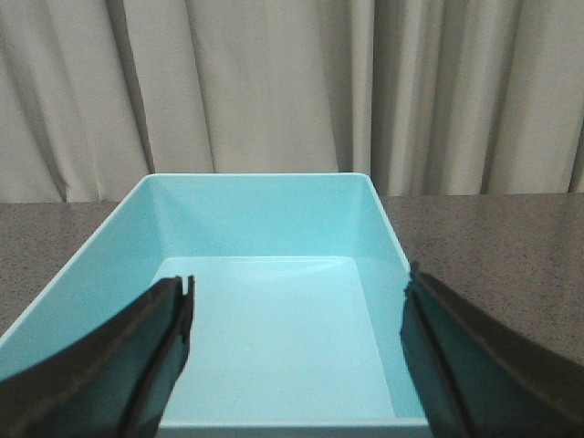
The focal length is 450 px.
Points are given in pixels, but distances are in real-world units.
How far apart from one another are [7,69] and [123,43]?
0.157 m

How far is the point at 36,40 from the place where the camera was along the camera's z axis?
1.922 feet

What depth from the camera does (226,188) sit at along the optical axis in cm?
48.3

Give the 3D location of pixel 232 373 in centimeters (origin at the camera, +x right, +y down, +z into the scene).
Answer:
(-4.8, 13.8, 35.6)

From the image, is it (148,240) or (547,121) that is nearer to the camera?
(148,240)

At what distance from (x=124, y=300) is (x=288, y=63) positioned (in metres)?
0.364

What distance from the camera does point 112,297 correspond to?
380 mm

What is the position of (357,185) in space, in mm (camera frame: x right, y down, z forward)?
(69, -14, 476)

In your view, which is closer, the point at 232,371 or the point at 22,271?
the point at 232,371

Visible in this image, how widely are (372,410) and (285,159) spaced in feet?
1.319

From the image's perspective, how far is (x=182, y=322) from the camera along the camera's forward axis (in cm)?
10.7

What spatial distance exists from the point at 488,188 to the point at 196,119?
1.546 feet

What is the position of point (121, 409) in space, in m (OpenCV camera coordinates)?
(-0.030, 0.037, 0.079)

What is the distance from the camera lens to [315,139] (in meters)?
0.647

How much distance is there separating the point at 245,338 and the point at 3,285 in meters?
0.278

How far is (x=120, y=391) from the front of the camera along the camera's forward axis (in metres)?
0.078

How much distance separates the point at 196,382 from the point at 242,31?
43.8cm

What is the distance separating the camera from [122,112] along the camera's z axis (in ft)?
2.013

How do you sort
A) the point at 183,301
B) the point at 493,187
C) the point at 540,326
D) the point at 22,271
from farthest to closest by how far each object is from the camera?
the point at 493,187, the point at 22,271, the point at 540,326, the point at 183,301

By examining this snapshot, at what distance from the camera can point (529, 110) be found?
65.5 cm

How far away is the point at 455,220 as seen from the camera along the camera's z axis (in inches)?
23.72

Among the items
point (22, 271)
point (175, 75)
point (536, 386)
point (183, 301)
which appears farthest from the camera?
point (175, 75)

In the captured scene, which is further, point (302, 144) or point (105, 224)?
point (302, 144)
